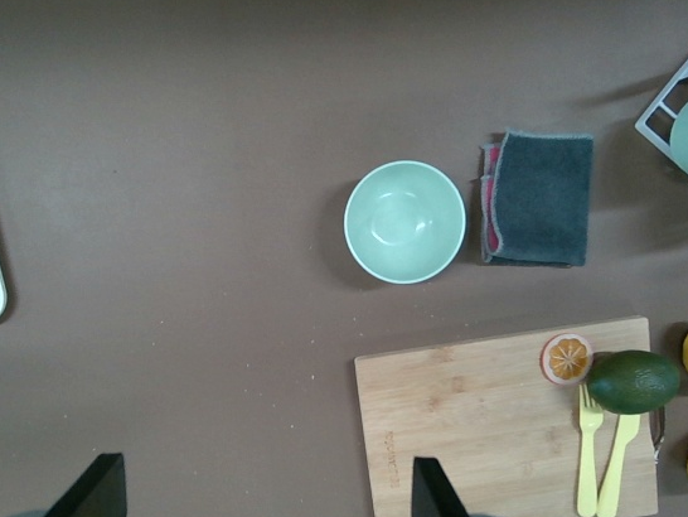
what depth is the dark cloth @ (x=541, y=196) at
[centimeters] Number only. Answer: 51.2
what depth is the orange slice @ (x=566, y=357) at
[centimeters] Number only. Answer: 53.5
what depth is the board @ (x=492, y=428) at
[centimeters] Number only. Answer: 54.8
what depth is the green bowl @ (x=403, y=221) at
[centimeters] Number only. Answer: 51.7
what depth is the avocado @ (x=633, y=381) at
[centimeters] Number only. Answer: 48.3
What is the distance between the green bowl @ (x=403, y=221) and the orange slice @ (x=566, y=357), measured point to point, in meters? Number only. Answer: 0.236
